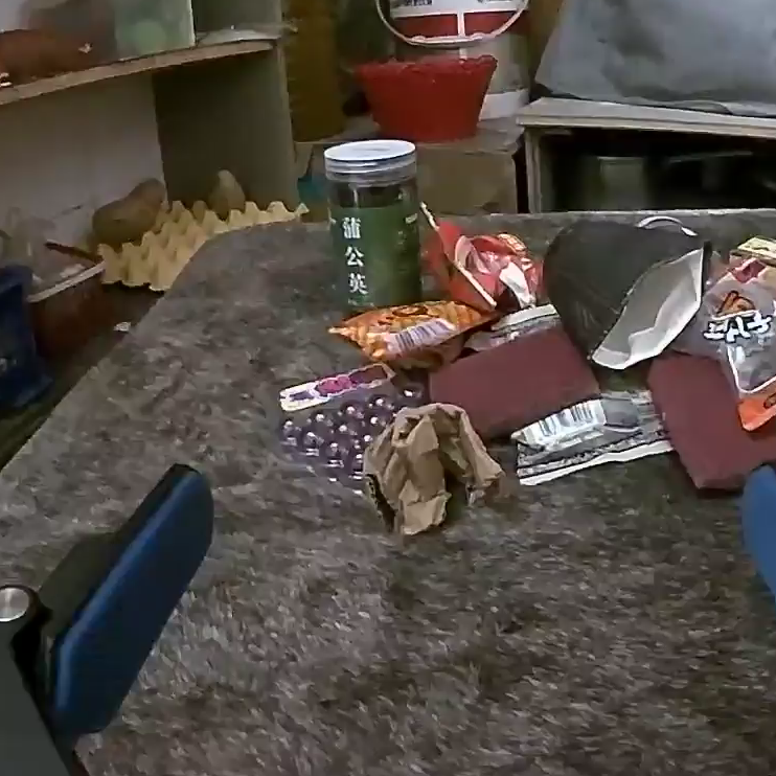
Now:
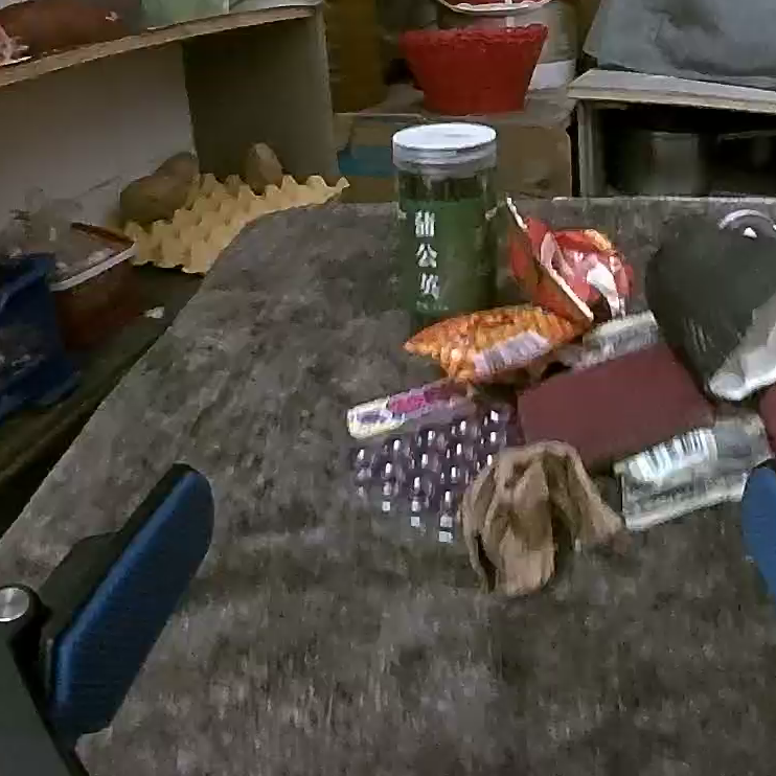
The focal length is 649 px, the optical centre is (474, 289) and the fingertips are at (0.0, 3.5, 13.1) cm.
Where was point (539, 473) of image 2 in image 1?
[428, 427]
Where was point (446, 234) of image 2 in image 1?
[370, 237]
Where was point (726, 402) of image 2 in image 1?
[612, 374]
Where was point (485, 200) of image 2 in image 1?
[406, 207]
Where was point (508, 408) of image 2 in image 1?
[421, 386]
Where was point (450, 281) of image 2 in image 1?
[376, 281]
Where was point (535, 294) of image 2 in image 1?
[448, 289]
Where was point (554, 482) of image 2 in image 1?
[446, 438]
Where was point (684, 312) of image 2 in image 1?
[572, 295]
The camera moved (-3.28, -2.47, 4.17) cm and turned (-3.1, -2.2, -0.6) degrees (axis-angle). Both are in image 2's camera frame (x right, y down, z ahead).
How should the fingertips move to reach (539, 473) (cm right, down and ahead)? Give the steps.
Match in image 1: (428, 427)
Lens distortion: small
Corrected for the turn = (428, 427) rotated by (3.1, 2.2, 0.6) degrees = (452, 390)
Disparity in x = 452 - 539 = -87 px
Pixels from centre = 452 - 474 = -22 px
Depth = (focal length * move right - pixels from centre * move ahead) / disparity = (649 * (-3.28) - (-22) * 4.17) / (-87) = (-2128.72 - (-91.74)) / (-87) = -2036.98 / (-87) = 23.4 cm
Right of the camera ~ 2.4 cm
Down from the camera ~ 6.9 cm
Offset = (right, down, depth) - fingertips = (2.4, 6.9, 23.4) - (0.0, 3.5, 13.1) = (2.4, 3.4, 10.3) cm
Between the fingers? no
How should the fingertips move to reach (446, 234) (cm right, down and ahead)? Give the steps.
Match in image 1: (370, 237)
Lens distortion: small
Corrected for the turn = (370, 237) rotated by (3.1, 2.2, 0.6) degrees = (396, 201)
Disparity in x = 396 - 446 = -50 px
Pixels from centre = 396 - 474 = -78 px
Depth = (focal length * move right - pixels from centre * move ahead) / disparity = (649 * (-3.28) - (-78) * 4.17) / (-50) = (-2128.72 - (-325.26)) / (-50) = -1803.46 / (-50) = 36.1 cm
Right of the camera = (x - centre x) * depth / focal length = (446 - 474) * 36.1 / 649 = -1.6 cm
Down from the camera = (y - centre y) * depth / focal length = (234 - 289) * 36.1 / 649 = -3.1 cm
Offset = (right, down, depth) - fingertips = (-1.6, -3.1, 36.1) - (0.0, 3.5, 13.1) = (-1.6, -6.6, 23.0) cm
Between the fingers? no
